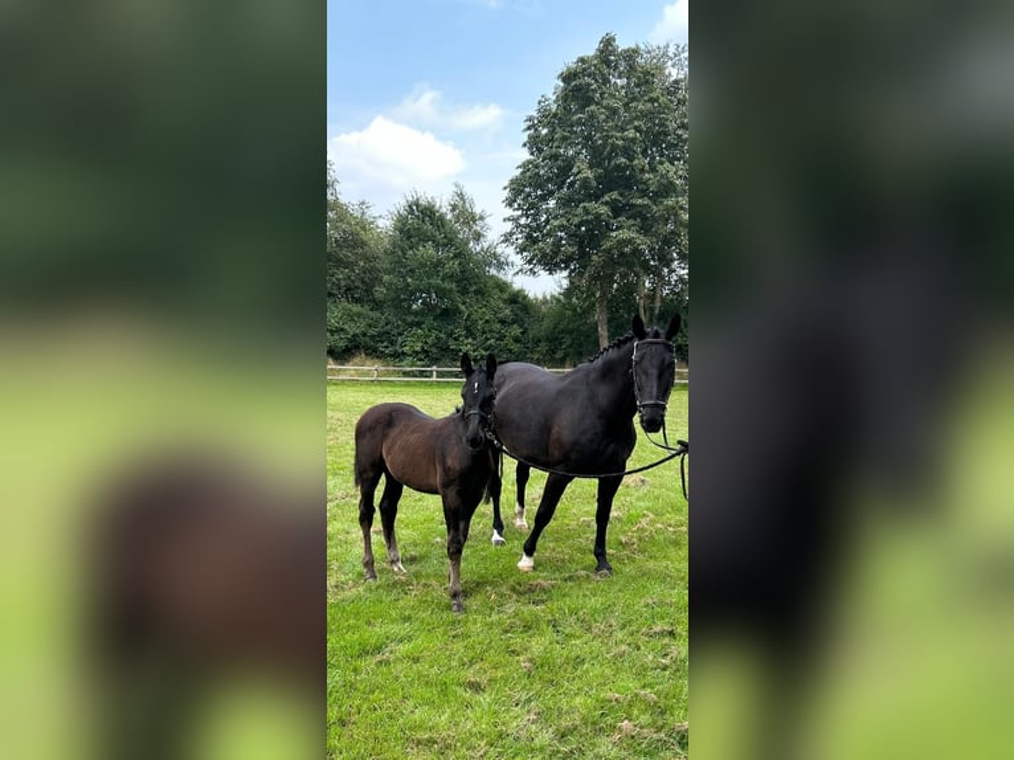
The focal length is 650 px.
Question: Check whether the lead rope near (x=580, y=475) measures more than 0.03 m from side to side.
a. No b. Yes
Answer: a

